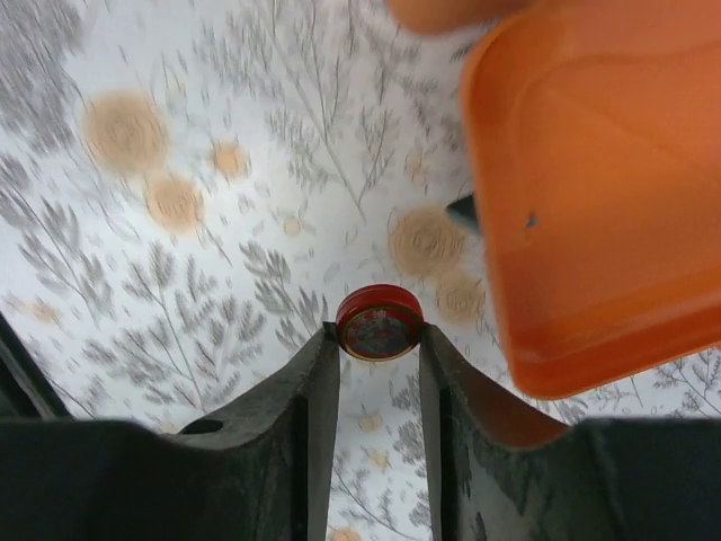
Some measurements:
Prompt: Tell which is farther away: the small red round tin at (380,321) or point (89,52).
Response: point (89,52)

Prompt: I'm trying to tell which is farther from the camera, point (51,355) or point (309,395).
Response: point (51,355)

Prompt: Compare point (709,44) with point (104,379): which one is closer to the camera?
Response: point (709,44)

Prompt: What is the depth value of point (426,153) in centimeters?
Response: approximately 27.0 centimeters

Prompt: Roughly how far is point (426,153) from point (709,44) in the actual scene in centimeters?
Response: approximately 13.6 centimeters

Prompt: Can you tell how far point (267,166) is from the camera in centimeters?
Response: approximately 26.7 centimeters

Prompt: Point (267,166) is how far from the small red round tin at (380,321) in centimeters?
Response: approximately 15.9 centimeters

